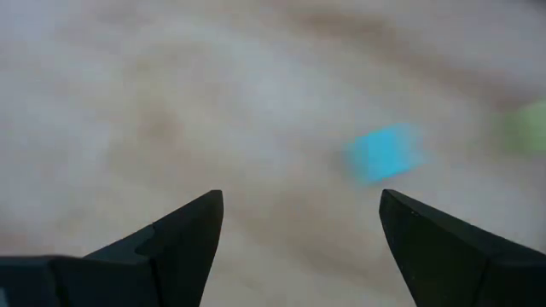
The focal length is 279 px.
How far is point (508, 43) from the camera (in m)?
0.200
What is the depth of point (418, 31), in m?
0.205
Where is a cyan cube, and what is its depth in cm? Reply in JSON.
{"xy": [384, 152], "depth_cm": 16.8}
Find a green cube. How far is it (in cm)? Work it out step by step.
Pixel: (524, 127)
Edge pixels: (525, 106), (525, 151)
Span in pixels = 151 − 106 = 45 px
Actual span ≈ 3.2 cm
Depth = focal length × actual span / span in pixels = 279 × 3.2 / 45 = 19.8 cm
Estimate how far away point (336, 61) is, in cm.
20.6
